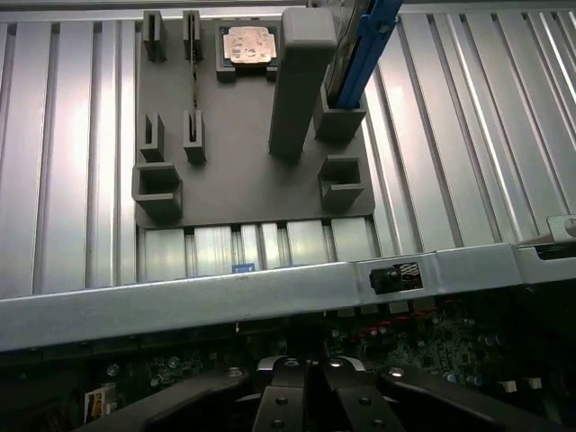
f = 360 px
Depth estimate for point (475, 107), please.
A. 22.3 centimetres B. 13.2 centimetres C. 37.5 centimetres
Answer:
C
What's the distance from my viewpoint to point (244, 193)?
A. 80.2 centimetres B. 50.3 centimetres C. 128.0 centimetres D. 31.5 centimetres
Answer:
D
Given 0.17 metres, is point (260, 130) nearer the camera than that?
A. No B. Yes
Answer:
A
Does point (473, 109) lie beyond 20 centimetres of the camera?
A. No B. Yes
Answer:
B
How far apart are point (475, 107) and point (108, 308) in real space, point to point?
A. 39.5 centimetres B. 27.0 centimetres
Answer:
A
